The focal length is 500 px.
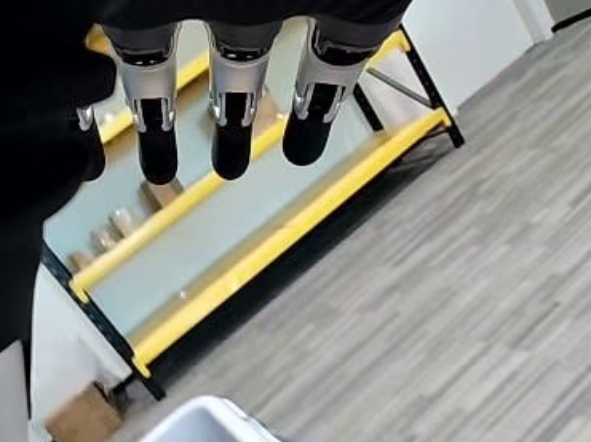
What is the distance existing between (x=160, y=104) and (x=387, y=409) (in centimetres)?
95.2

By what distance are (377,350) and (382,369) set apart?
0.07m

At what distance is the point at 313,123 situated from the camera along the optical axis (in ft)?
0.56

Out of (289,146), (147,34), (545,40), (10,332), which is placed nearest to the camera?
(10,332)

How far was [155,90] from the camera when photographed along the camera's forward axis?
0.15m

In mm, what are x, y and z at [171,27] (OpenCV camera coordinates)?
(-32, -49, 130)

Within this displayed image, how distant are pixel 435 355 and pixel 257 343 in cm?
61.3

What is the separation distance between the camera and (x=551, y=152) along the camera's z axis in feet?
5.07

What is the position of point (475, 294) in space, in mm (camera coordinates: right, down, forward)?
(380, 162, 1160)

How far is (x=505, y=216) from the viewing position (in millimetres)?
1385

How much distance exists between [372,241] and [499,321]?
0.68 m

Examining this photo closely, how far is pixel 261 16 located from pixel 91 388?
1.65m

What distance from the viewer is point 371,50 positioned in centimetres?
13.4

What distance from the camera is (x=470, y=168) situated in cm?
177.2

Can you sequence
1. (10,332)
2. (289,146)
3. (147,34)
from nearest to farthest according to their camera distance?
(10,332), (147,34), (289,146)

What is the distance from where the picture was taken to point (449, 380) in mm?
979

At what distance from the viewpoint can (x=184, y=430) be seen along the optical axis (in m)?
0.49

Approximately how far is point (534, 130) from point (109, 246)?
1.41 m

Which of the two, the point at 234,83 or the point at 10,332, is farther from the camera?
the point at 234,83

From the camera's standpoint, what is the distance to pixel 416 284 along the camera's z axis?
1.33 meters

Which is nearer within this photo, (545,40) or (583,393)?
(583,393)

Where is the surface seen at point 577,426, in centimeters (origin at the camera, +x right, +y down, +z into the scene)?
(39.4, 29.5, 77.2)

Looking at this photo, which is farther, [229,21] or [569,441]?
[569,441]
